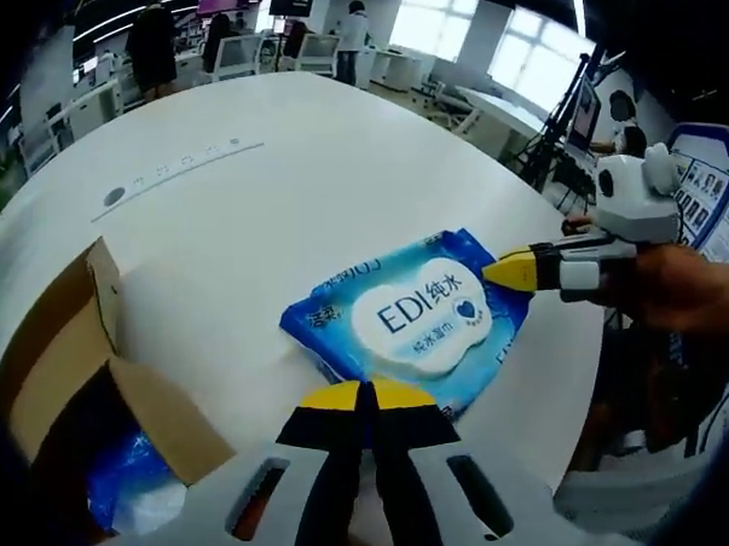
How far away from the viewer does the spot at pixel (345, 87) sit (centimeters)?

64.0

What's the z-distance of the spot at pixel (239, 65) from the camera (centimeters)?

147.1

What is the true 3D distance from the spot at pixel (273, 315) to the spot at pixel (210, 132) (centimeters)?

38.0

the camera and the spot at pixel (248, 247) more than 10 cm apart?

Yes

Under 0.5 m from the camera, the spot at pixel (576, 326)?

Yes

